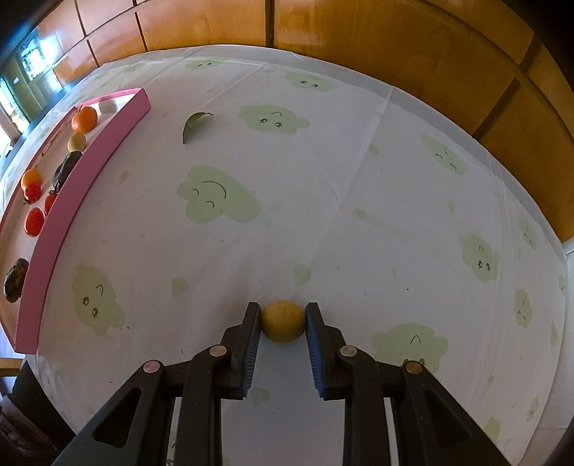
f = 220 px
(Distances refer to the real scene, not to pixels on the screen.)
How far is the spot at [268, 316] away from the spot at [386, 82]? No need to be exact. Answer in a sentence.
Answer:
Measured point to point, the spot at [268, 316] and the spot at [386, 82] are 368 millimeters apart.
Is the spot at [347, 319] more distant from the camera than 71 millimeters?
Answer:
Yes.
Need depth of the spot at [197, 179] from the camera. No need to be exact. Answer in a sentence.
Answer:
The spot at [197, 179] is at a depth of 156 millimeters.
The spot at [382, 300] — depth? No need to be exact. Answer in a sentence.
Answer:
From the viewpoint of this photo, the spot at [382, 300] is 131 millimeters away.
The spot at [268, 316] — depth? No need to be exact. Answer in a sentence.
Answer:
The z-distance from the camera to the spot at [268, 316] is 114 millimeters.
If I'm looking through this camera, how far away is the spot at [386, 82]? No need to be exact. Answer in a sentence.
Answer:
The photo places the spot at [386, 82] at a depth of 243 millimeters.
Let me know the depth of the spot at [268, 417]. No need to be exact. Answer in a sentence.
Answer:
The z-distance from the camera to the spot at [268, 417] is 104 millimeters.
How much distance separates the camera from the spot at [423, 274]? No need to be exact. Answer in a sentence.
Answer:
In this image, the depth of the spot at [423, 274] is roughly 138 millimeters.
